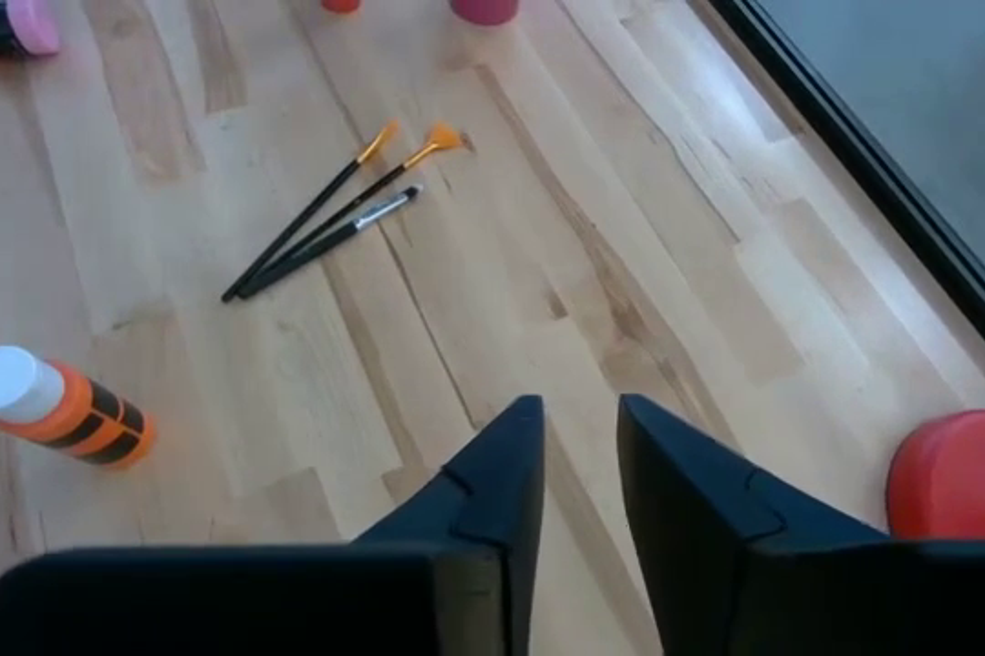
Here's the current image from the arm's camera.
### Distance from the end of the fingers to the orange white-capped bottle, please. [cm] Round it.
25

### please estimate depth for the white cap
[cm] Round it.
23

### L/R offset to the white cap from the tips? [cm] Round it.
left: 22

